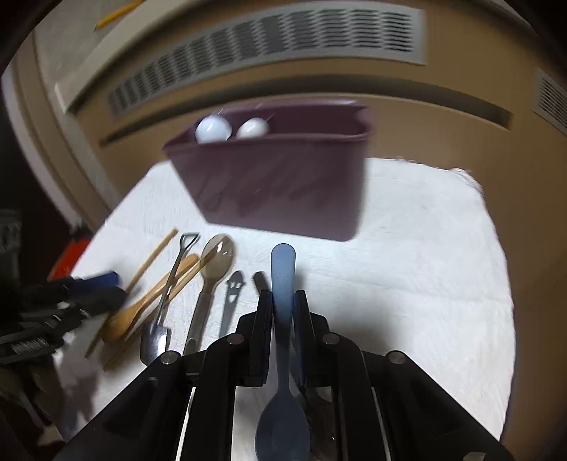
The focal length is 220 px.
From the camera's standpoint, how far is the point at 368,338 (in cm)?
13.9

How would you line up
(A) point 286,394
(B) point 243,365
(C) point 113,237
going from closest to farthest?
(B) point 243,365 → (A) point 286,394 → (C) point 113,237

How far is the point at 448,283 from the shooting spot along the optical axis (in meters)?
0.145

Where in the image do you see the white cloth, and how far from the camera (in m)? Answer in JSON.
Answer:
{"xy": [407, 277], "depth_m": 0.161}

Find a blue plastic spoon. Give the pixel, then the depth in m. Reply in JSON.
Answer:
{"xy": [282, 354], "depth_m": 0.112}

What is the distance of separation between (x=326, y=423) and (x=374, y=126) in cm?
32.8

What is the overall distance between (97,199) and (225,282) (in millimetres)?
616

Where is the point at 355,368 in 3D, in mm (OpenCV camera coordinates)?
(24, 42, 60)

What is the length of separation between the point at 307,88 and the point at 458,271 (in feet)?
0.923

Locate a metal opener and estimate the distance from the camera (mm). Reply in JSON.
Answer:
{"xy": [231, 294], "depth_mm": 185}

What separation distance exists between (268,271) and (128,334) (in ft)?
0.541

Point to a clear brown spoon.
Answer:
(216,259)

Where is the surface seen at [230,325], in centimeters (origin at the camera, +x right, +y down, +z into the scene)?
(-4.2, 7.0, 16.6)

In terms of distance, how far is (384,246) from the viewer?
0.185 meters

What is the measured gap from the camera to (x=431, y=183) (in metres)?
0.224

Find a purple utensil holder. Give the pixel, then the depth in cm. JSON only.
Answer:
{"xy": [280, 177], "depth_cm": 16.9}

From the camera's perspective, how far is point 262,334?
0.082m

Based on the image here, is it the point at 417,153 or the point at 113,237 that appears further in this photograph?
the point at 113,237

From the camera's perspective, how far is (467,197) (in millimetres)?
196

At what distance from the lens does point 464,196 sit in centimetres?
19.9

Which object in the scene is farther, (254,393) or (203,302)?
(203,302)

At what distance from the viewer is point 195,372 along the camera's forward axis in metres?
0.064
